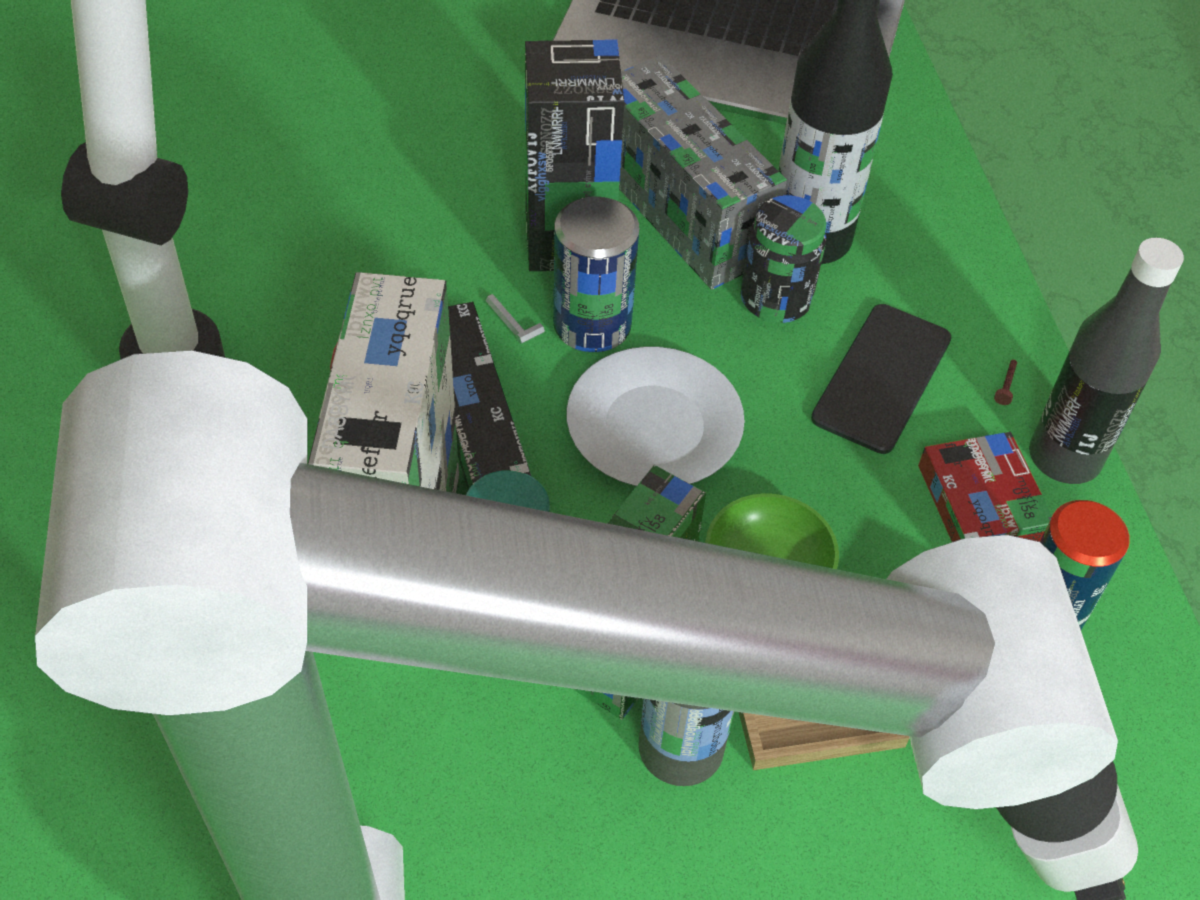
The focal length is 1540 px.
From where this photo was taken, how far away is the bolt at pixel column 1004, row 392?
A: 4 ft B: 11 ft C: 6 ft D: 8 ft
A
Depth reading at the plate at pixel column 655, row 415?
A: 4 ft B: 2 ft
A
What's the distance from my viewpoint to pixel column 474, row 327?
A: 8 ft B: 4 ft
B
